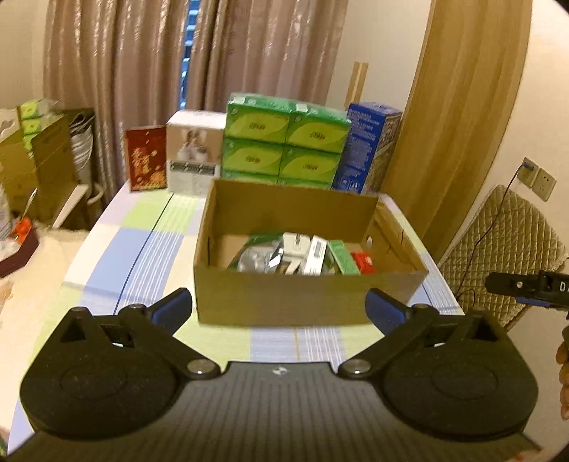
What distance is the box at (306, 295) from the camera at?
Roughly 13.2 inches from the viewpoint.

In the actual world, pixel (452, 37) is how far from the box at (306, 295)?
Best guess: 32.2 inches.

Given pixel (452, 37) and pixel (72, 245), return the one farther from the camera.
Pixel (72, 245) is more distant.

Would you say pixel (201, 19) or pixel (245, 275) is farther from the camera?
I'd go with pixel (201, 19).

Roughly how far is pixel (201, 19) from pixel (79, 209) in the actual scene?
Best guess: 46.1 inches.

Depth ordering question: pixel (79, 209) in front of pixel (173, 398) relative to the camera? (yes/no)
No

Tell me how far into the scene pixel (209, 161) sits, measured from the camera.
22.4 inches, roughly.

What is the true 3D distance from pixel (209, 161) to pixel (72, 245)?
I get 25.1 inches.

